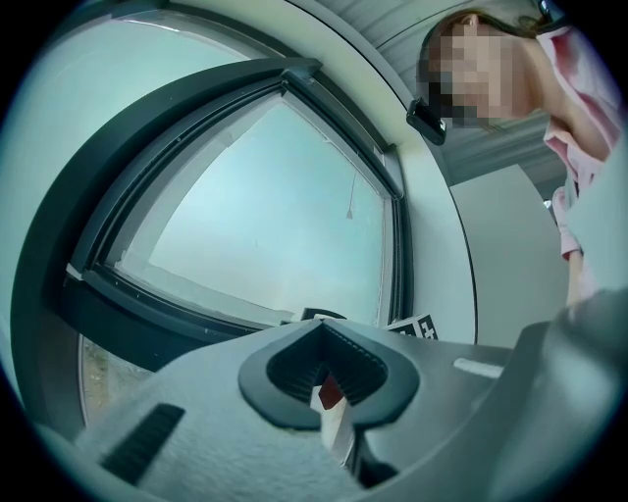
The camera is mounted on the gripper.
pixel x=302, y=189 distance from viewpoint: 42.6 cm
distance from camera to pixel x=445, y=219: 57.1 cm
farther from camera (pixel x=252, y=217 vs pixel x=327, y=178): pixel x=327, y=178
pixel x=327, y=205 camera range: 48.2 cm
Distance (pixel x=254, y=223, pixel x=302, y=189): 19.0 cm
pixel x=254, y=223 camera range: 31.5 cm
